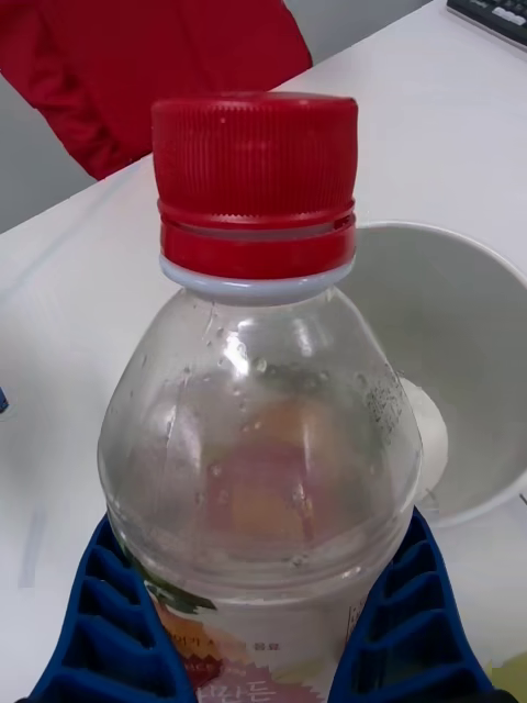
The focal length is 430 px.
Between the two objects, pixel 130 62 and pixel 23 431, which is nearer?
pixel 23 431

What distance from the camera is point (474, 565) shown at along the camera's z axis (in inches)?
15.90

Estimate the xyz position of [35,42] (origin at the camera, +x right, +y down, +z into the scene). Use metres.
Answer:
(-0.331, -0.464, 0.633)

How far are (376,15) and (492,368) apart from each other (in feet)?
5.345

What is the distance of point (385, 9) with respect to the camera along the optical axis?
4.746 ft

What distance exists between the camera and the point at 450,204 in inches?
22.51

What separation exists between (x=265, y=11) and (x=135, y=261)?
0.483 metres

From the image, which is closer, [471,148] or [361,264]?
[361,264]

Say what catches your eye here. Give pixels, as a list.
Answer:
- bottle [258, 439]

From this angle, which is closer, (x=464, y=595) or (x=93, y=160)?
(x=464, y=595)

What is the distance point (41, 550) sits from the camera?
1.602 ft

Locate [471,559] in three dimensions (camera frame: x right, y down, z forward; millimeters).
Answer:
(202, 195, 407)

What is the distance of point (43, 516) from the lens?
506 millimetres

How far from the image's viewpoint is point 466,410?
0.393 meters

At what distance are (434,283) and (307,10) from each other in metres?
1.434

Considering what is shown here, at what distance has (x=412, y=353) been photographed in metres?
0.419

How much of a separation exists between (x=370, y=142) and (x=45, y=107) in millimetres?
542

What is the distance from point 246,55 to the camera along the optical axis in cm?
73.1
